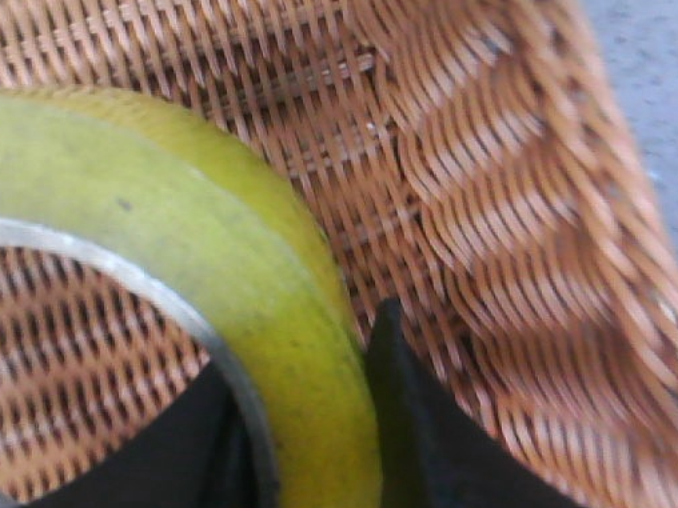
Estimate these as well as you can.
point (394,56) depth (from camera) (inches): 7.2
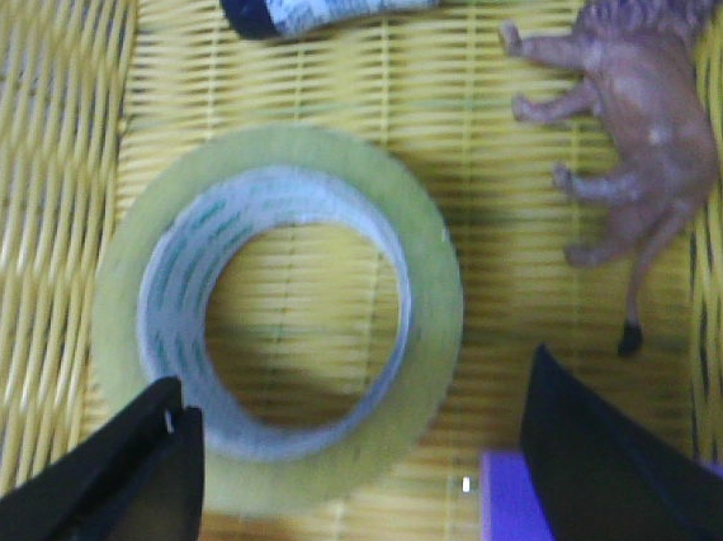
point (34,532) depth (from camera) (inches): 2.7
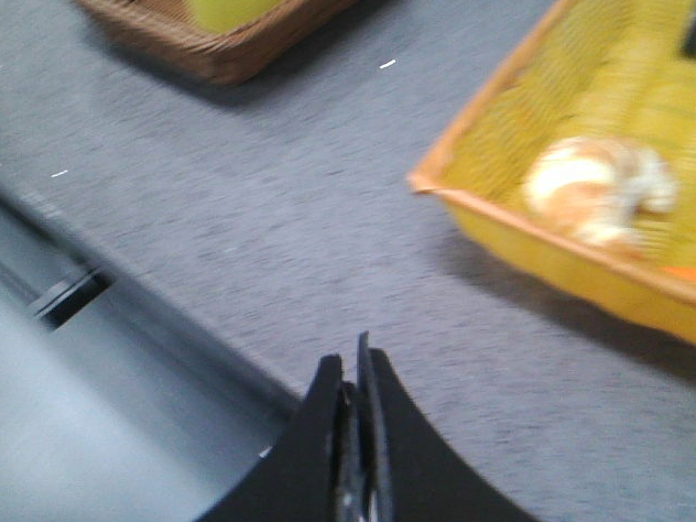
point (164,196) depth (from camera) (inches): 15.7
